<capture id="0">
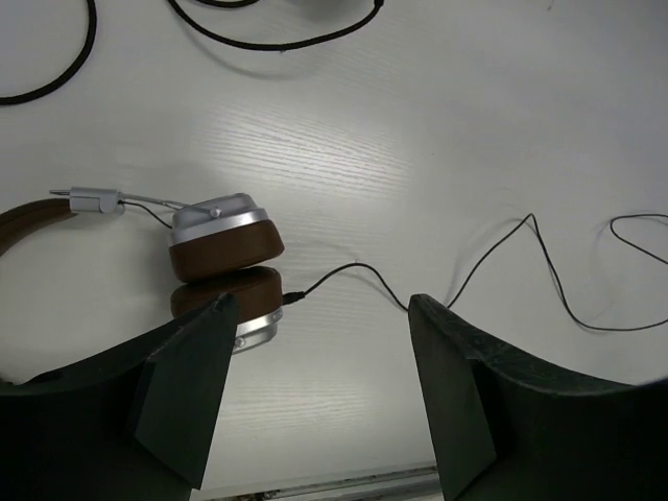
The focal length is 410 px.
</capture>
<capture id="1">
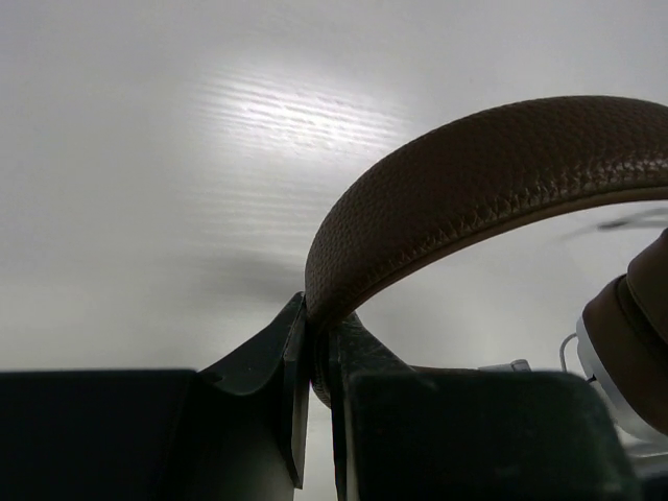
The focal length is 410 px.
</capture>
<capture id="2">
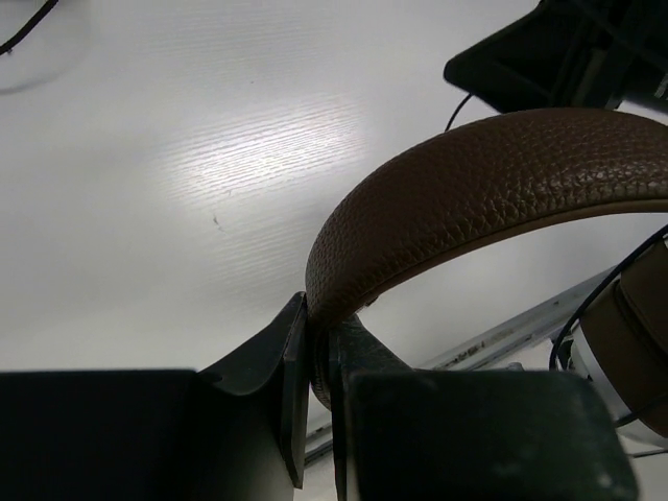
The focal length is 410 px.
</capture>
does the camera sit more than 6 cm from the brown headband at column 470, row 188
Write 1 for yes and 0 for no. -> 1
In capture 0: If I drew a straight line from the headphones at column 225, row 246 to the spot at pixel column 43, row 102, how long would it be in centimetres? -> About 16.0 cm.
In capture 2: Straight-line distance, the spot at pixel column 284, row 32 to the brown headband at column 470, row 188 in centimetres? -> Best guess: 36.9 cm.
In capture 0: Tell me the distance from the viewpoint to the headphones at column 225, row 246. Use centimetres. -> Roughly 25.0 cm.
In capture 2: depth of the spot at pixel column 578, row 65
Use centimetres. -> The camera is 19.8 cm from the spot at pixel column 578, row 65.
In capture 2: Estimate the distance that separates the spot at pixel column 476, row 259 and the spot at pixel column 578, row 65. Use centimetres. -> It's about 26.0 cm.
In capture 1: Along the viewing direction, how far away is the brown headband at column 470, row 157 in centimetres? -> 9.2 cm, roughly.
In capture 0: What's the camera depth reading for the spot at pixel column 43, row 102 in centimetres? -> Maybe 26.8 cm.
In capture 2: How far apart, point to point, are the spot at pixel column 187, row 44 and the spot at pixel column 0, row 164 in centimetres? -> Looks like 17.7 cm.
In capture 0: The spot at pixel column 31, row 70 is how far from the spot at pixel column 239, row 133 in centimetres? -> Straight line: 13.8 cm.
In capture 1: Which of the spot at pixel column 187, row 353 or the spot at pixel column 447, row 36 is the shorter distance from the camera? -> The spot at pixel column 187, row 353 is closer.
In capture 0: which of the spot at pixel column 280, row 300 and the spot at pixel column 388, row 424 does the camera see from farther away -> The spot at pixel column 388, row 424 is deeper.
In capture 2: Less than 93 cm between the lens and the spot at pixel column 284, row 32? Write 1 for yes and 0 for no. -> 1
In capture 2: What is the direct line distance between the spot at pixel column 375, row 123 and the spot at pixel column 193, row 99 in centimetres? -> ~17.4 cm
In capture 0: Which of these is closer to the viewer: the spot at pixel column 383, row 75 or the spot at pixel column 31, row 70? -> The spot at pixel column 31, row 70.
